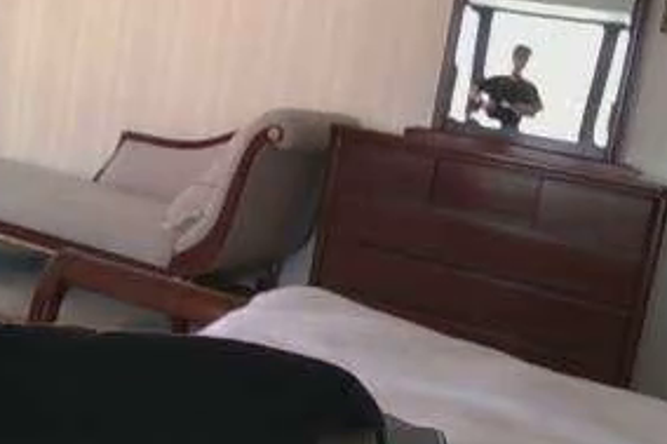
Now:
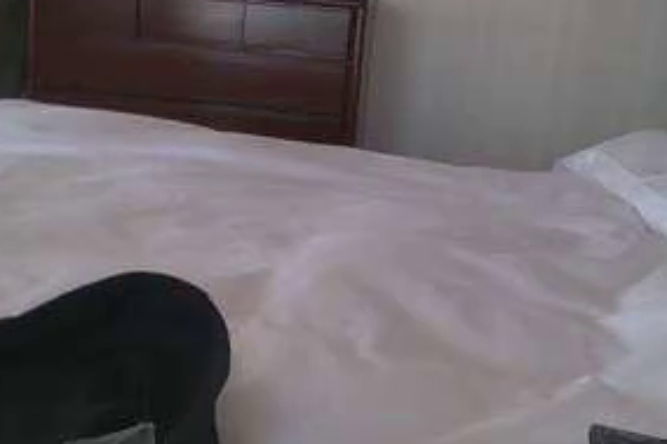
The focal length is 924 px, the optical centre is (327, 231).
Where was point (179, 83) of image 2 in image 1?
[465, 251]
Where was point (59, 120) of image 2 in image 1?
[352, 333]
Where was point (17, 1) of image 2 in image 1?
[322, 156]
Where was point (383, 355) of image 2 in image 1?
out of view
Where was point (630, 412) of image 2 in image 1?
out of view
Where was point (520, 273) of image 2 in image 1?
out of view
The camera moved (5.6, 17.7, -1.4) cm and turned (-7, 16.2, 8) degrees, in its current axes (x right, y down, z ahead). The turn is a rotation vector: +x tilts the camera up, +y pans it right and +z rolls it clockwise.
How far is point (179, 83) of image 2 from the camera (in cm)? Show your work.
Same point in image 1: (465, 251)
Lens distortion: small
Without the rotation = (465, 251) rotated by (7, -16.2, -8) degrees = (196, 136)
Shift in y = 136 - 83 = 53 px
Pixels from centre = 136 - 231 = -95 px
Depth = (focal length * move down - pixels from centre * move ahead) / shift = (924 * 17.7 - (-95) * (-1.4)) / 53 = (16354.8 - 133) / 53 = 16221.8 / 53 = 306.1 cm
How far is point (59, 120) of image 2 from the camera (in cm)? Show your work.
Same point in image 1: (352, 333)
Lens distortion: small
Without the rotation = (352, 333) rotated by (7, -16.2, -8) degrees = (93, 235)
Shift in y = 235 - 120 = 115 px
Pixels from centre = 235 - 231 = 4 px
Depth = (focal length * move down - pixels from centre * move ahead) / shift = (924 * 17.7 - 4 * (-1.4)) / 115 = (16354.8 - (-5.6)) / 115 = 16360.4 / 115 = 142.3 cm
